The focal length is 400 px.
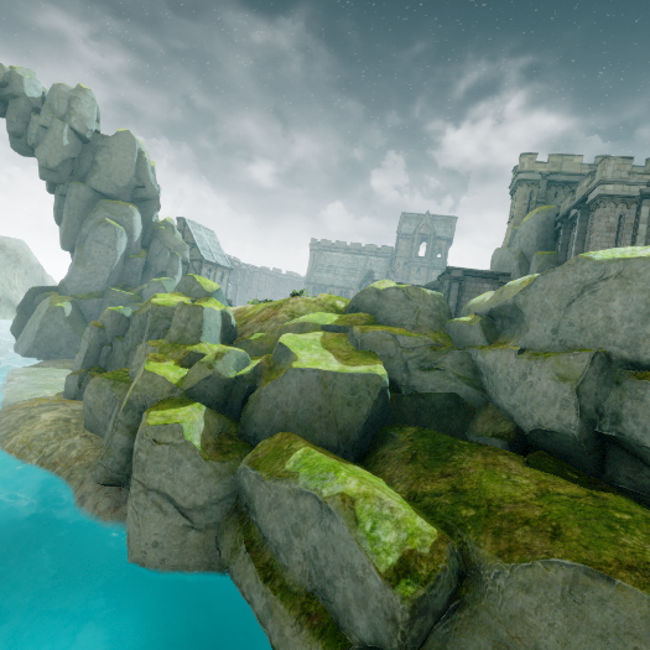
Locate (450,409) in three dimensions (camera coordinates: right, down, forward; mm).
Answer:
(4351, 2928, 13872)

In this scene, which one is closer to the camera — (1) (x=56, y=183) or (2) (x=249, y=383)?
(2) (x=249, y=383)

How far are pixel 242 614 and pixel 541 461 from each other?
372 inches

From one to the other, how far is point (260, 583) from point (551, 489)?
7035 millimetres

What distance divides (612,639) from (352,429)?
7058 mm

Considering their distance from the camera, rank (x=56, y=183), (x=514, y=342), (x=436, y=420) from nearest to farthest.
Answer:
1. (x=514, y=342)
2. (x=436, y=420)
3. (x=56, y=183)

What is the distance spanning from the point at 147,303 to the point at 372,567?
69.6 ft

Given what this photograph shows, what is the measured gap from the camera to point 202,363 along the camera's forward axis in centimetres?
1437

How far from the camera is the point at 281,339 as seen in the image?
631 inches

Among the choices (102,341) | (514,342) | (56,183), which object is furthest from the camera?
(56,183)

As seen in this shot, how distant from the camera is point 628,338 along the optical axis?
32.4ft

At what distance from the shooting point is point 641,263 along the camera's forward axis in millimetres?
10102

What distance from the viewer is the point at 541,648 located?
668 centimetres

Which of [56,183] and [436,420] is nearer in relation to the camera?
[436,420]

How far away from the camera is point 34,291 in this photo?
137ft

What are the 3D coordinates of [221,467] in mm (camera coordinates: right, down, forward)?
(-3145, 4302, 12052)

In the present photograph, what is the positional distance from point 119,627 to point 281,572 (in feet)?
16.6

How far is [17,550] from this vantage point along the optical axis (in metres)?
13.9

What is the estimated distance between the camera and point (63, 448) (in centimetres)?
1684

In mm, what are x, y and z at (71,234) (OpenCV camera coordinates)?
(-27408, -9760, 42462)

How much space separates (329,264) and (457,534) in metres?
68.3

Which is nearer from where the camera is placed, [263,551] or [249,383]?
[263,551]

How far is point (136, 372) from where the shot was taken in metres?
17.4
